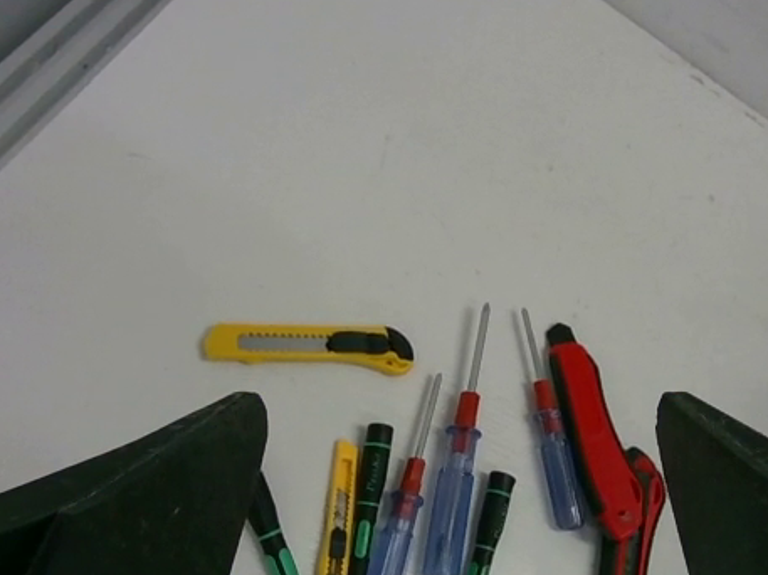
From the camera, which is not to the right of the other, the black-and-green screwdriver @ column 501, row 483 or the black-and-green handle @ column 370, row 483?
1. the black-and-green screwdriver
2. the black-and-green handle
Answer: 2. the black-and-green handle
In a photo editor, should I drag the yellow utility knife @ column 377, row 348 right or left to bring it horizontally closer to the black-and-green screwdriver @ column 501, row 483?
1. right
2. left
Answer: 1. right
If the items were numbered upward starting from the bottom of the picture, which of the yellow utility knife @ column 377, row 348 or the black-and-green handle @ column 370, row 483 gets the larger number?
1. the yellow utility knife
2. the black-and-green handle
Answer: 1. the yellow utility knife
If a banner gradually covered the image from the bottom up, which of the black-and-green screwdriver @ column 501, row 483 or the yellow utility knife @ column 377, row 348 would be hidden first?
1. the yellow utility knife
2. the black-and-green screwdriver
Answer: 2. the black-and-green screwdriver
